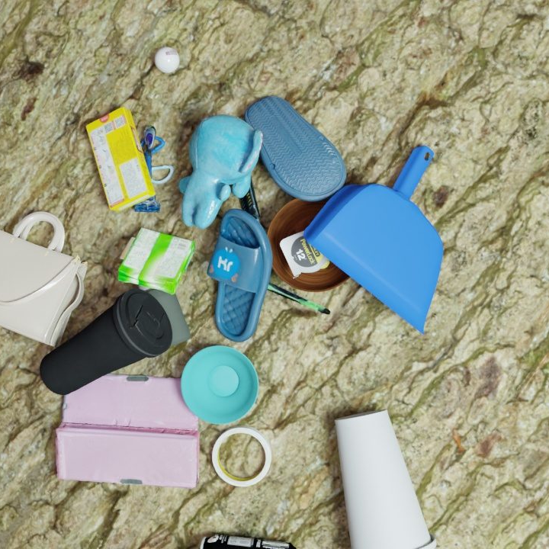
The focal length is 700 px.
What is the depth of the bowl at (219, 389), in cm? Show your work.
Opposite edges: (219, 345), (219, 424)
Physical size across the line of sight ~ 12.6 cm
Size in the image = 424 - 345 = 79 px
Depth = focal length * physical size / size in the image = 700 * 12.6 / 79 = 111.6 cm
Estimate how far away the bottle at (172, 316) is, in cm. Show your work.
Opposite edges: (140, 286), (174, 346)
Physical size across the line of sight ~ 11.0 cm
Size in the image = sqrt((174 - 140)**2 + (346 - 286)**2) = 69 px
Depth = focal length * physical size / size in the image = 700 * 11.0 / 69 = 111.6 cm
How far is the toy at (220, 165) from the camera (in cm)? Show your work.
Opposite edges: (230, 115), (201, 229)
Physical size across the line of sight ~ 17.9 cm
Size in the image = sqrt((230 - 201)**2 + (229 - 115)**2) = 118 px
Depth = focal length * physical size / size in the image = 700 * 17.9 / 118 = 106.2 cm
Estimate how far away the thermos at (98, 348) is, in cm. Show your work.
Opposite edges: (39, 367), (167, 313)
Physical size across the line of sight ~ 21.2 cm
Size in the image = sqrt((167 - 39)**2 + (367 - 313)**2) = 139 px
Depth = focal length * physical size / size in the image = 700 * 21.2 / 139 = 106.8 cm
